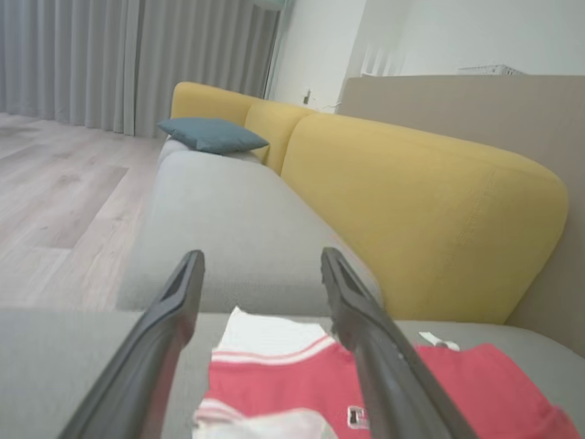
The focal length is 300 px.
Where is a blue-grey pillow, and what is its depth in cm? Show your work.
Position in the image: (216, 136)
Opposite edges: (163, 130), (266, 141)
Apparent size = √((266 − 163)² + (141 − 130)²) = 104 px
Real size ≈ 58.4 cm
Depth = focal length × real size / apparent size = 300 × 58.4 / 104 = 168.5 cm
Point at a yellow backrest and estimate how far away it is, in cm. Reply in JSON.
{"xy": [443, 206], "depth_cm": 60.7}
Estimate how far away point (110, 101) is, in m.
3.141
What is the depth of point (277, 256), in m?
0.641
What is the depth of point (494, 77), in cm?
85.0
